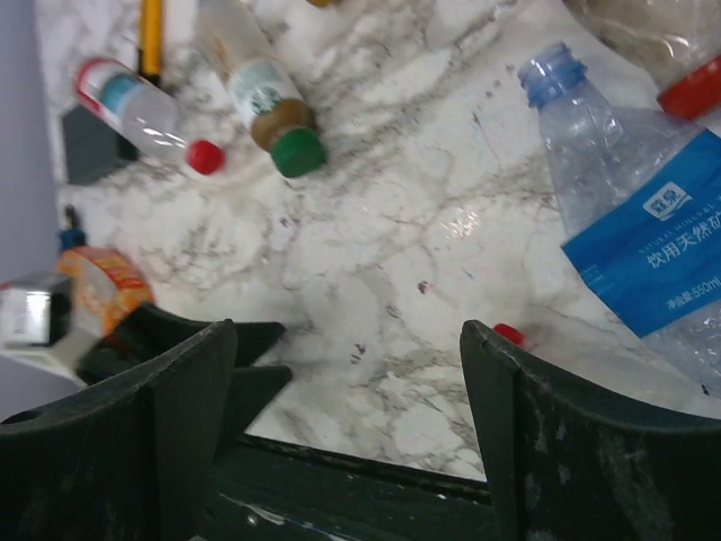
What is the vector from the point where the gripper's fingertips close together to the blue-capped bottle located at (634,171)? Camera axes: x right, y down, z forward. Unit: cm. (13.2, -6.7, 5.5)
